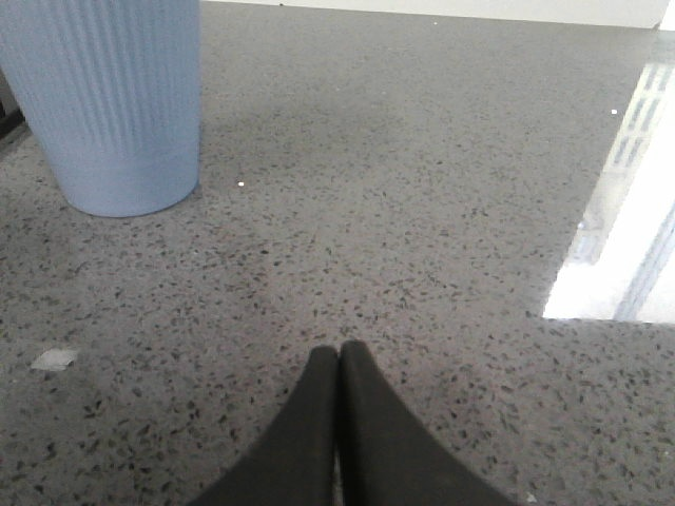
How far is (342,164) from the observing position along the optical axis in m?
0.262

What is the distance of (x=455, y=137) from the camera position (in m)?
0.296

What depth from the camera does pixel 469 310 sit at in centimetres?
18.4

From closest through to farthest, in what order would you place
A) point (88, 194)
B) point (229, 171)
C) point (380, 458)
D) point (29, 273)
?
point (380, 458) → point (29, 273) → point (88, 194) → point (229, 171)

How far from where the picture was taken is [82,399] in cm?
14.6

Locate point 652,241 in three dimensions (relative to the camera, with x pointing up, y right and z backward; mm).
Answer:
(0, 134, -225)

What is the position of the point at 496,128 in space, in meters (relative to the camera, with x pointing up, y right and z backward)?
(0.068, 0.093, -0.311)

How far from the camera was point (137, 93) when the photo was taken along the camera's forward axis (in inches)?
7.33

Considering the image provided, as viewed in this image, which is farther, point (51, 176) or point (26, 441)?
point (51, 176)

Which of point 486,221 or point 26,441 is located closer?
point 26,441

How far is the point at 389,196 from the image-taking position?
0.240m

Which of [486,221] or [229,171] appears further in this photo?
[229,171]

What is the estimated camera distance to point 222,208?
0.743ft

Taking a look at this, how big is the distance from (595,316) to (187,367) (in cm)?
14.0

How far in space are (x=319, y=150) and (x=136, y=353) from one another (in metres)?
0.150

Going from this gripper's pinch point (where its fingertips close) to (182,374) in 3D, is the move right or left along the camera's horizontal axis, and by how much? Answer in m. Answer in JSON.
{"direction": "left", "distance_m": 0.048}

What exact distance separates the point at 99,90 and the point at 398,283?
125mm

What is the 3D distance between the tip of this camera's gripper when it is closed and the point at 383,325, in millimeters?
60

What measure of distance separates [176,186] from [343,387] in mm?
156

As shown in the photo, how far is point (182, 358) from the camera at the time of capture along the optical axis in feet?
0.521

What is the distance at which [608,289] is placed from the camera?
19.8cm

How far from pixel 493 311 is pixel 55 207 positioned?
183 mm

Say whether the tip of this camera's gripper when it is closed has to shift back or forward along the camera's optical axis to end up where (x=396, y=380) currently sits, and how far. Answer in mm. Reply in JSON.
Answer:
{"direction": "forward", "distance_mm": 40}

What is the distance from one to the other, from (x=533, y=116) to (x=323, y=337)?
23.1cm

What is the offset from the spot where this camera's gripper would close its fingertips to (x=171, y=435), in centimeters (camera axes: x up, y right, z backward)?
(-2.0, -4.6, -2.1)

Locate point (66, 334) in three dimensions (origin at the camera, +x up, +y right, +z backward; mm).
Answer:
(-29, -86, -164)

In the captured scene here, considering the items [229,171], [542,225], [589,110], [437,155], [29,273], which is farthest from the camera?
[589,110]
